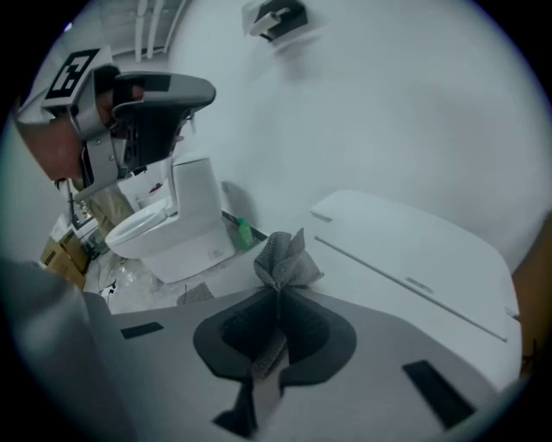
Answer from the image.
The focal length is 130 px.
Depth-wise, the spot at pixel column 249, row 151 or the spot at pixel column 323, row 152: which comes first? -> The nearer one is the spot at pixel column 323, row 152.
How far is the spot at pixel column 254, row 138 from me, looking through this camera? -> About 0.566 m.
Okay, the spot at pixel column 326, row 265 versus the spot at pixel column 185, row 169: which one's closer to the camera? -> The spot at pixel column 326, row 265 is in front.
